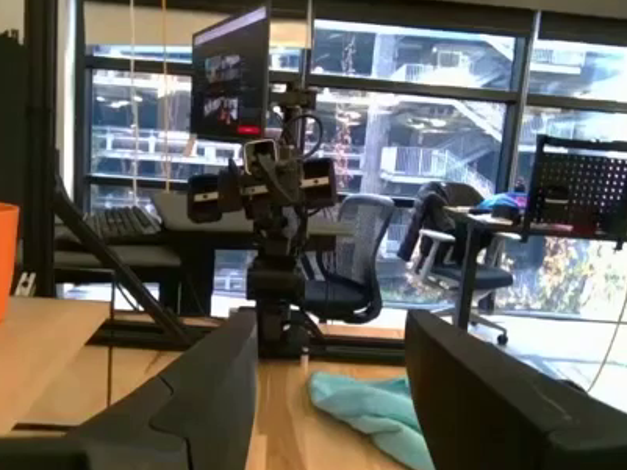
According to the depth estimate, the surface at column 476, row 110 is 3.99 m from the camera.
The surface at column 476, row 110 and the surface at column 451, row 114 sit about 0.20 m from each other.
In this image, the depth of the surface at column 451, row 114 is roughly 3.98 m.
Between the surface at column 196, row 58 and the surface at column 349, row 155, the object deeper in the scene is the surface at column 349, row 155.
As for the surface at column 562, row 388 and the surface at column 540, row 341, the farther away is the surface at column 540, row 341.
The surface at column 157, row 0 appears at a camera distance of 3.63 m.
